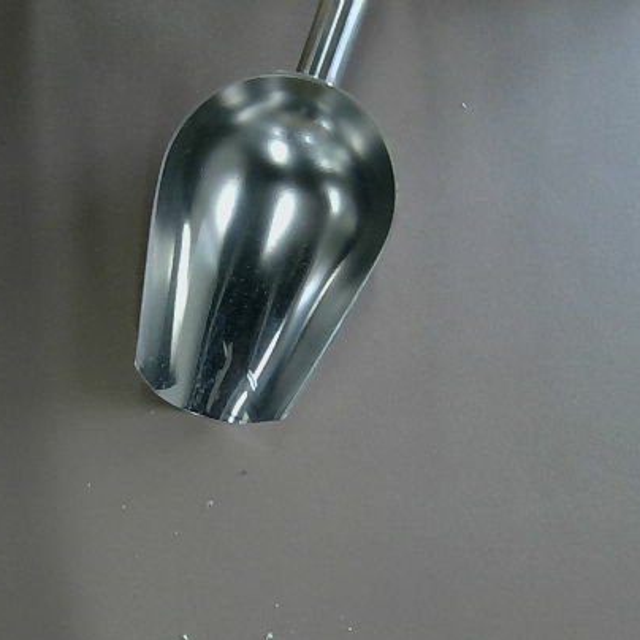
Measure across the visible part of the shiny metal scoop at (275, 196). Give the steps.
Real span ≈ 14.4 cm
Endpoints: (238, 421), (296, 73)
Span in the image = √((296 - 238)² + (421 - 73)²) = 353 px
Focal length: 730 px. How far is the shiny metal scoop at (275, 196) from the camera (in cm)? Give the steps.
Depth = focal length · real span / span in the image = 730 · 14.4 / 353 = 29.8 cm
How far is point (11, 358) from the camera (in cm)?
32.6
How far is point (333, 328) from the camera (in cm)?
31.8
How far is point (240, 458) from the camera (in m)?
0.336
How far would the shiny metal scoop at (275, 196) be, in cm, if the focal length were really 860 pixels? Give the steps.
Depth = focal length · real span / span in the image = 860 · 14.4 / 353 = 35.1 cm
